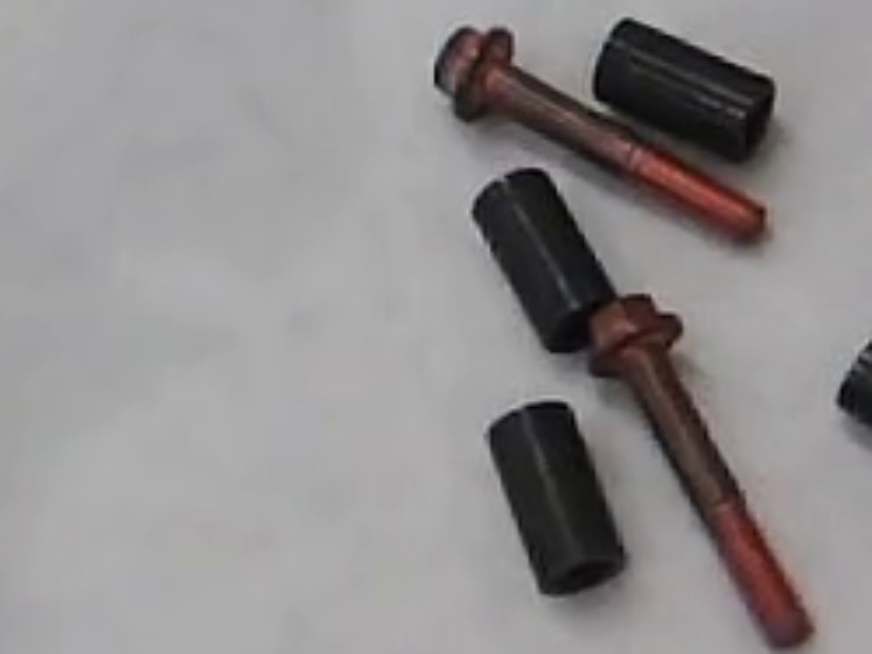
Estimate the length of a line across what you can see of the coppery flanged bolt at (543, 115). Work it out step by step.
Physical size ≈ 6.2 cm
Edges: (446, 49), (701, 223)
Size in the image = √((701 - 446)² + (223 - 49)²) = 309 px
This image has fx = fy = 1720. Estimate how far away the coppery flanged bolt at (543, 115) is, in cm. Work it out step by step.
Distance from the camera = focal length × physical size / size in the image = 1720 × 6.2 / 309 = 34.5 cm
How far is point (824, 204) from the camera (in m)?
0.347
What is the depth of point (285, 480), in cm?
34.0
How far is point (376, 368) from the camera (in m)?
0.345
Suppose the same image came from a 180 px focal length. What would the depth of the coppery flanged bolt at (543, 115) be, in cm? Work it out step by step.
Distance from the camera = focal length × physical size / size in the image = 180 × 6.2 / 309 = 3.6 cm
